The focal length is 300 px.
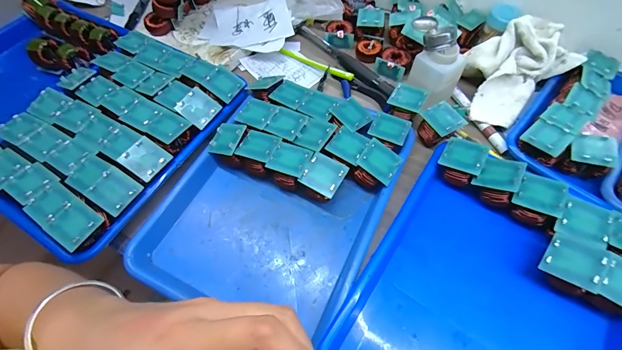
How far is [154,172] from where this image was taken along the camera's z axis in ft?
1.24

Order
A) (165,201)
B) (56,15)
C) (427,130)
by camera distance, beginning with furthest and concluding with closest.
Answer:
(56,15), (427,130), (165,201)

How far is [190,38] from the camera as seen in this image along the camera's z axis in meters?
0.54

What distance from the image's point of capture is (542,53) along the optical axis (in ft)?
1.42

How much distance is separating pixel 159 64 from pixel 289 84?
0.21 metres

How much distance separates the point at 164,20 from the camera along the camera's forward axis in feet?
1.74

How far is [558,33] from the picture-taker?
0.43 metres

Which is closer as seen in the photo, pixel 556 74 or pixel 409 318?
pixel 409 318

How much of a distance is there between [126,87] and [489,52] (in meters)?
0.54

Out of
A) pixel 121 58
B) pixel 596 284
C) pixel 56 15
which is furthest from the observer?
pixel 56 15

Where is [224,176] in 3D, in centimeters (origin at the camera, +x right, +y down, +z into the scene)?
(-11.9, 0.2, 41.5)

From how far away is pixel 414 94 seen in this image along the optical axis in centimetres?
42.3

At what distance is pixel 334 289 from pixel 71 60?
55.3 centimetres

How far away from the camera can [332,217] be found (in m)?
0.38

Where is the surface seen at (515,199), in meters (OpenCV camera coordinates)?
(0.233, 0.028, 0.343)

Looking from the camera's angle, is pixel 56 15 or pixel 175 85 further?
pixel 56 15

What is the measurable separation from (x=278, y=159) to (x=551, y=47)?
16.50 inches

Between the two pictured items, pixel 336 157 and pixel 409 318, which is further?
pixel 336 157

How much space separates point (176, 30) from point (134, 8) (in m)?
0.15

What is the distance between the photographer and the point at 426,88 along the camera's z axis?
1.401 feet

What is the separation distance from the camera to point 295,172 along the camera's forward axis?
0.36 meters

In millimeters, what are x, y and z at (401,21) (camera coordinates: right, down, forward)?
(151, -255, 502)

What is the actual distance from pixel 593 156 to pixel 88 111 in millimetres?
661
